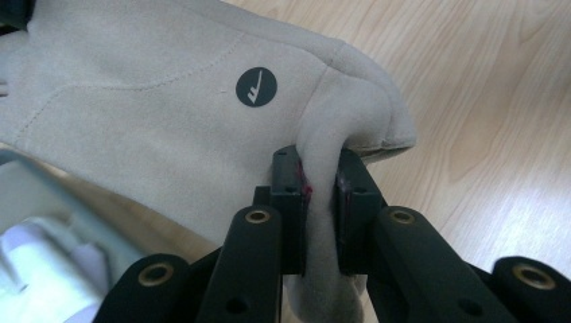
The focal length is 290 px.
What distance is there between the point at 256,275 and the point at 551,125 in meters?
0.240

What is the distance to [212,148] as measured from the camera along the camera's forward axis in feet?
0.447

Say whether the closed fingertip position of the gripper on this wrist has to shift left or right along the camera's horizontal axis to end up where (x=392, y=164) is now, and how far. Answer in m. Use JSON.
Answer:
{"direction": "right", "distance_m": 0.070}

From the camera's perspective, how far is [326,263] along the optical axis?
8.1cm

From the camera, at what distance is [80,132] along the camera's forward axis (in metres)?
0.145

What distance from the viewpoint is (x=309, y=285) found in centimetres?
8.1

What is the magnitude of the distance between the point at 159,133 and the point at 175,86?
0.027 m

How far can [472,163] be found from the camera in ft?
0.665

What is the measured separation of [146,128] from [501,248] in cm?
21.7

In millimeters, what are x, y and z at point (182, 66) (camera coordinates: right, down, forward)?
(-54, -50, 153)

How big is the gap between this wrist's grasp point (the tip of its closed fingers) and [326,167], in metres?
0.024

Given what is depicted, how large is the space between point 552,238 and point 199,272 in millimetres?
212

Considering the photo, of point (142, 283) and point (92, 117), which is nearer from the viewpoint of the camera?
point (142, 283)

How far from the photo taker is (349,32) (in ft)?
0.898

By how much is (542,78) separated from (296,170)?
22.8 centimetres

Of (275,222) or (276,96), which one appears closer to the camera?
(275,222)

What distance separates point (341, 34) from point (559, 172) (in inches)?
7.83

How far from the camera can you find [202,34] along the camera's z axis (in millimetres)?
159

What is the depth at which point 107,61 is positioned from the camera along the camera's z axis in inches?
6.28

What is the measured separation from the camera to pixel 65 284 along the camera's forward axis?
174 millimetres

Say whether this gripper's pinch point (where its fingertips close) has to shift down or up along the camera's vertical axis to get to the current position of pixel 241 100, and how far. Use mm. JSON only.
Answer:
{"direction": "up", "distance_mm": 38}

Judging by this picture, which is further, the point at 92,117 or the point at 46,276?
the point at 46,276

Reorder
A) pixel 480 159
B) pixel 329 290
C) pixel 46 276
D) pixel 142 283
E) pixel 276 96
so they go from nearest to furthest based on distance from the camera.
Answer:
pixel 142 283
pixel 329 290
pixel 276 96
pixel 46 276
pixel 480 159

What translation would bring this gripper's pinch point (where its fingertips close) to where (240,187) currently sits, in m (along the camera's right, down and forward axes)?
(-0.029, 0.004, 0.012)

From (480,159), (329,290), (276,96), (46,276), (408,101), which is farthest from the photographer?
(408,101)

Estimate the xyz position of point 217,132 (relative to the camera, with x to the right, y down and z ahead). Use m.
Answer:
(-0.032, -0.014, 0.139)

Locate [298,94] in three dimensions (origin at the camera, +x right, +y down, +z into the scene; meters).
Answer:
(0.006, -0.032, 0.139)
